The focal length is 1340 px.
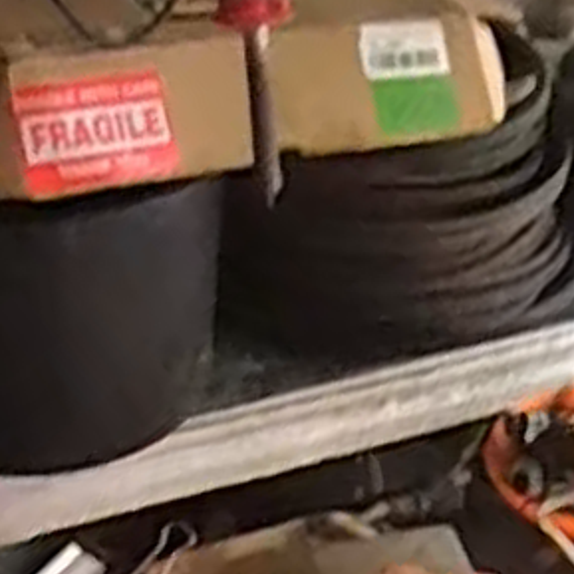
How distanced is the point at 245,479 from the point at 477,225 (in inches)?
8.51

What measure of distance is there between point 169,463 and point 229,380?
8.4 cm

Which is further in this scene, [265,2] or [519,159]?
[519,159]

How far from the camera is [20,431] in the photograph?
77.1cm

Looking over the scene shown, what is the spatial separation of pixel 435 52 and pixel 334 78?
0.06 meters

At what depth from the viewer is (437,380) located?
0.87 metres

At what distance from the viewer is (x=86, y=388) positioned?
0.74 metres

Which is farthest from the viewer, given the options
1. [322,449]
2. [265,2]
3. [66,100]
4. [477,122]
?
[322,449]

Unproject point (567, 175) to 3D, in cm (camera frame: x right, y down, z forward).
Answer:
(18.2, -7.3, 86.9)

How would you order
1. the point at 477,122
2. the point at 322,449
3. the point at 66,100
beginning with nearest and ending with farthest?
1. the point at 66,100
2. the point at 477,122
3. the point at 322,449

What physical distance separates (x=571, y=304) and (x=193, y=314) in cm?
29.8

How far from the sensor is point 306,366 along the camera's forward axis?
2.941 ft

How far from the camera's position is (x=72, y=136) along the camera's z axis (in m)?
0.65

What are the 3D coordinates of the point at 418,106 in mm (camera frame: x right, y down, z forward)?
(71, -98, 723)

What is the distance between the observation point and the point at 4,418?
774mm

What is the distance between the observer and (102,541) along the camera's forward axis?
2.695ft

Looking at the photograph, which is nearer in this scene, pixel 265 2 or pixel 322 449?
pixel 265 2

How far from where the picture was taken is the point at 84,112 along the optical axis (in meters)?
0.65

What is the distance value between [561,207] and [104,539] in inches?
14.64

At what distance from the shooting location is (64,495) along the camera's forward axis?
79.9cm

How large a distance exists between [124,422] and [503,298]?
0.881 feet

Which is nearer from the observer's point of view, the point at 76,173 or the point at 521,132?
the point at 76,173

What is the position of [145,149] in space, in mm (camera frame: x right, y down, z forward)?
(-69, -68, 659)
